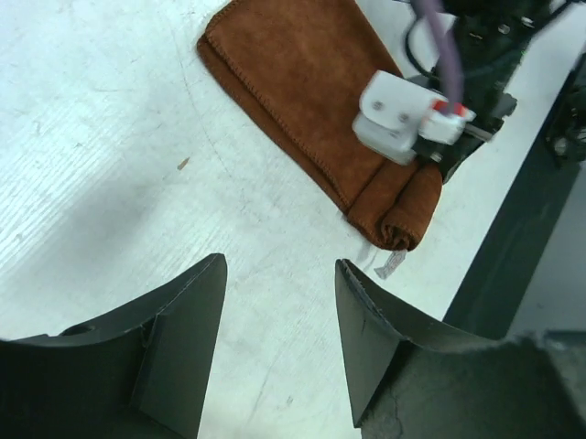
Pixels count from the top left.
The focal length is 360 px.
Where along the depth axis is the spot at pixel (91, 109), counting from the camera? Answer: 23.7 centimeters.
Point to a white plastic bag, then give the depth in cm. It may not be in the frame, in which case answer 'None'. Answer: None
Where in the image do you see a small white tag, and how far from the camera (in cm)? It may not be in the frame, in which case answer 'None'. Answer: (390, 264), 38.6 centimeters
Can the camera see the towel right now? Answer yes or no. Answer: Yes.
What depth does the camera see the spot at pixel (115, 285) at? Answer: Depth: 25.1 centimeters.
